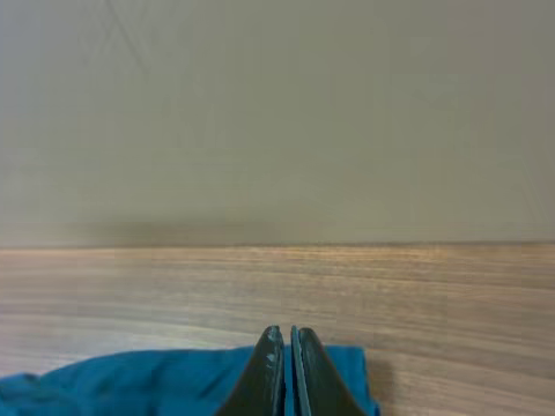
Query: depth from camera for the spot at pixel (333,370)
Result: About 69 millimetres from the camera.
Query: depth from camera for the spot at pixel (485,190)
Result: About 274 millimetres from the camera.
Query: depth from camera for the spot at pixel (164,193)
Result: About 374 millimetres from the camera.
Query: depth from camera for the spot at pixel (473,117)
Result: About 234 millimetres from the camera.
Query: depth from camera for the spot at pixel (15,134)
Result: About 364 millimetres from the camera.
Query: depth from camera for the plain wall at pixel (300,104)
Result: About 260 millimetres from the camera.
